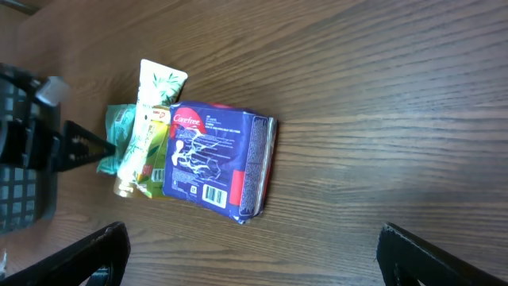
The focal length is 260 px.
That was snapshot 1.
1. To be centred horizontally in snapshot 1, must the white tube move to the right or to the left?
right
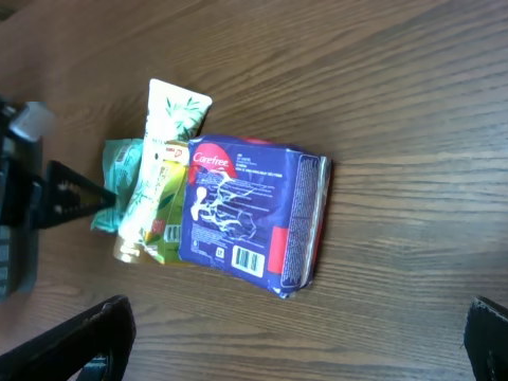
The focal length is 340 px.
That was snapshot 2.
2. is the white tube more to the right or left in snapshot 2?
left
